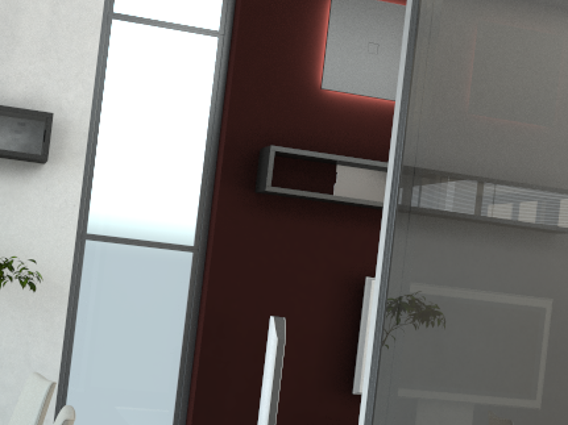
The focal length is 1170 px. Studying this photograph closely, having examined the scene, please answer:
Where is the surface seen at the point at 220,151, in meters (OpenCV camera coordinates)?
(-0.43, -0.41, 8.03)

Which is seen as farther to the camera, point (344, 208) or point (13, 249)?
point (344, 208)

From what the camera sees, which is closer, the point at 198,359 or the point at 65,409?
the point at 65,409

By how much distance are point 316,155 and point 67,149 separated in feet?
5.32

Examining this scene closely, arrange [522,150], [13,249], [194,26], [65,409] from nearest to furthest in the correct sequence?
1. [522,150]
2. [65,409]
3. [13,249]
4. [194,26]

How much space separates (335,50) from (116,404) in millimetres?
2844

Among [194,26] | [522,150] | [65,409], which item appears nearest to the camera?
[522,150]

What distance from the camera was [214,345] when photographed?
310 inches

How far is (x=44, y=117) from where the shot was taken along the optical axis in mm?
7341

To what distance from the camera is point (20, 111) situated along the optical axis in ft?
24.0

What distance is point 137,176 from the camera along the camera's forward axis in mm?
7998

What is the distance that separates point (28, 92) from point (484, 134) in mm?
5094

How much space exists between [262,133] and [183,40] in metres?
0.85

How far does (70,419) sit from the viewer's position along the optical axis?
10.9 ft

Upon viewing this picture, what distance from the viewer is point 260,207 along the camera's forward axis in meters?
7.99

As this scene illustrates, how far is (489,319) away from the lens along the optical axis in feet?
9.37

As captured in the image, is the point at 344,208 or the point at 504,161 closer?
the point at 504,161

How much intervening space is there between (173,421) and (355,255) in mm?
1697

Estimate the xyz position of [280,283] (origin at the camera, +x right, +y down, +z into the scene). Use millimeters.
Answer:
(-25, 489, 8008)

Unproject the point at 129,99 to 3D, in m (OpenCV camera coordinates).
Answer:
(-1.04, -0.76, 8.00)

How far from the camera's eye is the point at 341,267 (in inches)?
320

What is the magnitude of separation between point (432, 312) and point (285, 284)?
4.82m

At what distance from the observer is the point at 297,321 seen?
8034mm
